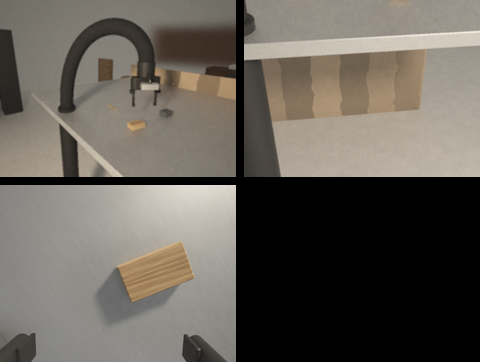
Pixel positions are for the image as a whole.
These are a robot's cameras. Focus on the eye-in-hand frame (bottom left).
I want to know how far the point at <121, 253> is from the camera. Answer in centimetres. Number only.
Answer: 16.7
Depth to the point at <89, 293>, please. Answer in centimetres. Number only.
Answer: 17.1
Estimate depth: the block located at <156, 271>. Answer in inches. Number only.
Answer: 5.9
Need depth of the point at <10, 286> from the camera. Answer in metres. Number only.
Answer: 0.169
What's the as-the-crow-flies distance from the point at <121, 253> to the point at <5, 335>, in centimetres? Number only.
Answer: 15.7
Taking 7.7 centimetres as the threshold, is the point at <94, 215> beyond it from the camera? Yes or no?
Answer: yes
